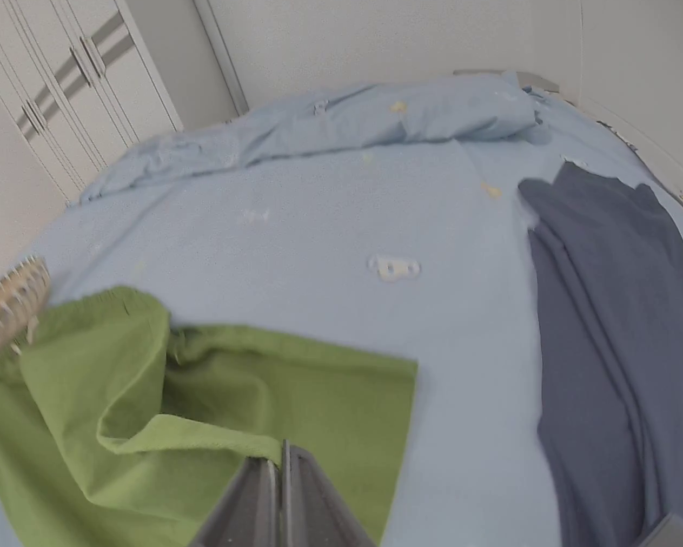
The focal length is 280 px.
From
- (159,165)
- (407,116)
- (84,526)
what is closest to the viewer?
(84,526)

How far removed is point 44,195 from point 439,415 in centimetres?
288.8

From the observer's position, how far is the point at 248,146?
1.905ft

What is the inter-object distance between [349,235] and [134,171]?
0.796 meters

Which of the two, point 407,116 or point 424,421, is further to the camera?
point 407,116

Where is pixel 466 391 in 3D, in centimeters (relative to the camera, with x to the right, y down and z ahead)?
(9.2, 8.0, 18.6)

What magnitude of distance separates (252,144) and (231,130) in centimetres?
14.7

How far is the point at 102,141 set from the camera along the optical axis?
3.844 feet

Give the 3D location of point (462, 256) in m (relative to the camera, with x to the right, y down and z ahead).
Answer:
(0.122, -0.018, 0.282)

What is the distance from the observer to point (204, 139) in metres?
0.649

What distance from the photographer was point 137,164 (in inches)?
28.13

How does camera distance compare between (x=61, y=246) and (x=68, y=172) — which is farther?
(x=68, y=172)

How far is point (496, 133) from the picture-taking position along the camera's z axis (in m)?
0.480

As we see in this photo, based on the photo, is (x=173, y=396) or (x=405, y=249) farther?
(x=405, y=249)

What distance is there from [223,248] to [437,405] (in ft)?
1.015

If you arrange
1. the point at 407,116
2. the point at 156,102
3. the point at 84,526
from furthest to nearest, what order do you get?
the point at 156,102
the point at 407,116
the point at 84,526

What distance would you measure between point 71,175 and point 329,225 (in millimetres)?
2247

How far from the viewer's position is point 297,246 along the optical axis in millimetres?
331

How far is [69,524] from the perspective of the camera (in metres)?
0.082

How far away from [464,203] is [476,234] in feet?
0.213

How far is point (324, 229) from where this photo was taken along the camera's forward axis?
0.348 m

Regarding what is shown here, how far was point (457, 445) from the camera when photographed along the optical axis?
16.0cm

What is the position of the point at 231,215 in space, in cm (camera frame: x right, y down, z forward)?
(-17.1, -9.5, 41.9)
